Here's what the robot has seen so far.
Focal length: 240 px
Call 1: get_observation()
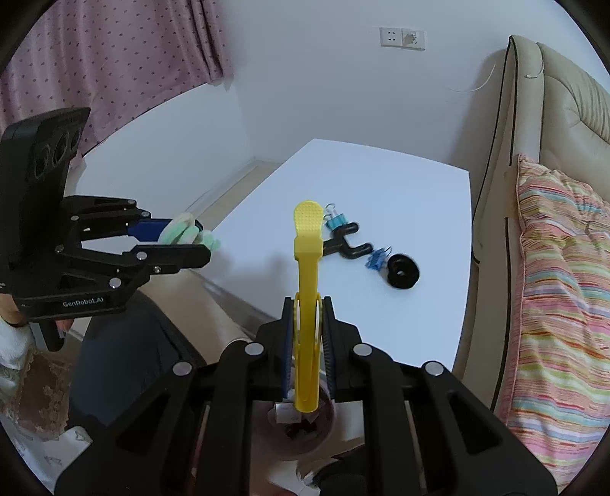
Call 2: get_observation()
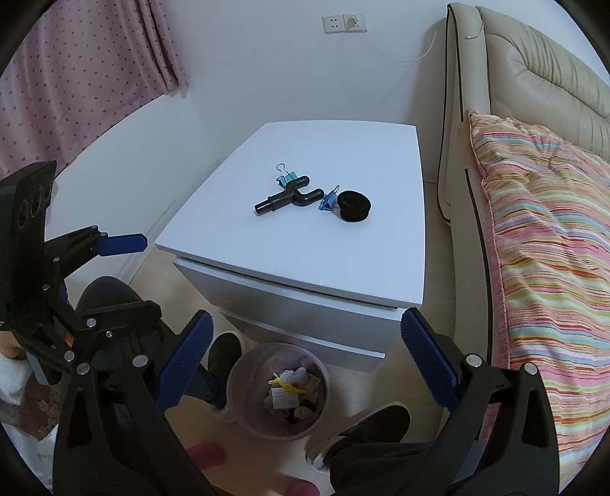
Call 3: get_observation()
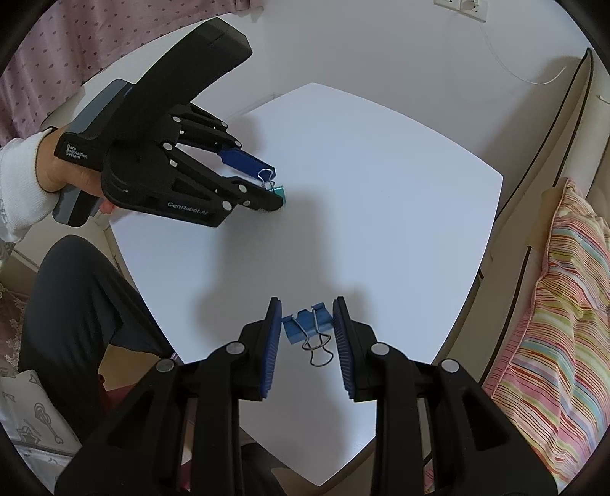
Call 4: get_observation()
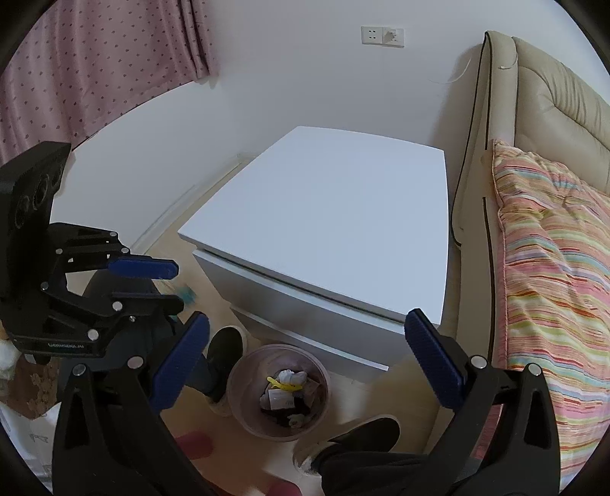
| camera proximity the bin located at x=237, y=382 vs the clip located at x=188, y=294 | The bin |
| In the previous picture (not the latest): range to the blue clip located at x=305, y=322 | 11.9 cm |
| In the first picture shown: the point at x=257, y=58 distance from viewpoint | 86.6 cm |
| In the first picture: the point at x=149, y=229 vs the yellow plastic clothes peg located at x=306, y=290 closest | The yellow plastic clothes peg located at x=306, y=290 |
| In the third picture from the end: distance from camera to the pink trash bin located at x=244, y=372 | 45.5 cm |
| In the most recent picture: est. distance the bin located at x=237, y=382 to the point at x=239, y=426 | 21.5 cm |
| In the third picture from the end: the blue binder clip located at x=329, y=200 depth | 26.8 cm |
